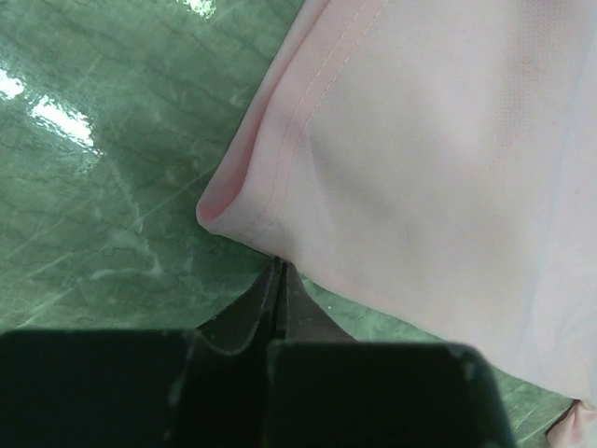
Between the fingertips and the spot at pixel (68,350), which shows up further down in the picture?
the spot at pixel (68,350)
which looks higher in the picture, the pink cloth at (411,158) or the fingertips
the pink cloth at (411,158)
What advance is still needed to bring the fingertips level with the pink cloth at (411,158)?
~39 mm
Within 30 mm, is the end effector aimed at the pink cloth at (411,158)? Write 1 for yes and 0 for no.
0
